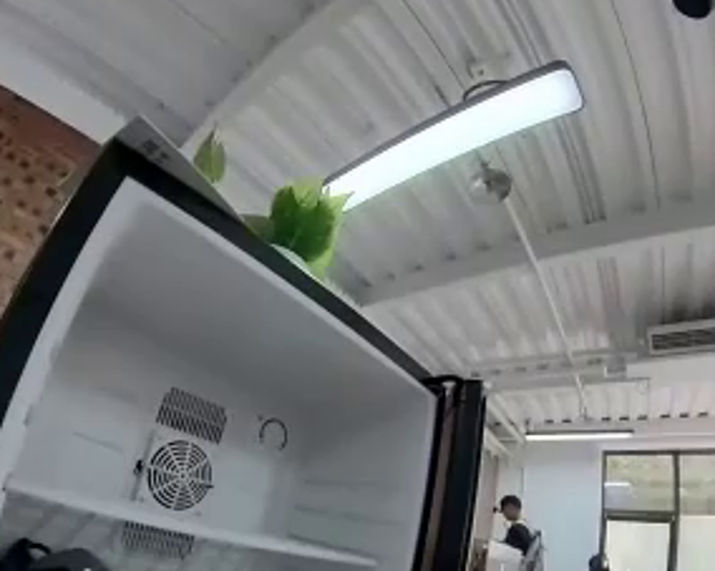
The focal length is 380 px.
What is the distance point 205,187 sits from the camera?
10.40 inches

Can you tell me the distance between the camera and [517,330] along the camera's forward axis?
322.7 cm

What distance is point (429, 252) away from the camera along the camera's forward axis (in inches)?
108.22

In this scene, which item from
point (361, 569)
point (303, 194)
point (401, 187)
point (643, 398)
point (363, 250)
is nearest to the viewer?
point (361, 569)

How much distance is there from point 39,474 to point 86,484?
0.162 feet

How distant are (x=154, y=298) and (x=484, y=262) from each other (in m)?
2.494

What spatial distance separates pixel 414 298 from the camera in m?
2.852

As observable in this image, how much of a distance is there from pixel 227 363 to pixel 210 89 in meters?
1.920

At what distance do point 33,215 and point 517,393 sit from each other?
4.146 m

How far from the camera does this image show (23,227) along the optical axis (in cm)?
129.0

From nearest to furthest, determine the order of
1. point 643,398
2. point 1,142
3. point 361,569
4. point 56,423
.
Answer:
point 56,423 < point 361,569 < point 1,142 < point 643,398

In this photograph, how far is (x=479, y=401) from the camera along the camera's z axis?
41.7 centimetres

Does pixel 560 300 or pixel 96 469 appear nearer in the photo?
pixel 96 469

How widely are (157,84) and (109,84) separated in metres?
0.271

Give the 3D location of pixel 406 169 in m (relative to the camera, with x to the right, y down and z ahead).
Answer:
(0.213, -0.503, 1.741)

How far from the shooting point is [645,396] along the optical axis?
344.8cm

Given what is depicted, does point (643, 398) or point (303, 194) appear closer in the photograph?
point (303, 194)

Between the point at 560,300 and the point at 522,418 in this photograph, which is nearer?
the point at 560,300

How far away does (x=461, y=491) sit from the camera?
358mm

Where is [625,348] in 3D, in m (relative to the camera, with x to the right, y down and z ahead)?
(2.302, 0.388, 3.031)

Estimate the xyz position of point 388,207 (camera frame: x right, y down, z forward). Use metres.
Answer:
(0.194, -0.482, 2.479)

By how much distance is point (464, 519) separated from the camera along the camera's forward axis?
0.340 metres

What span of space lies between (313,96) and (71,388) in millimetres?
1925
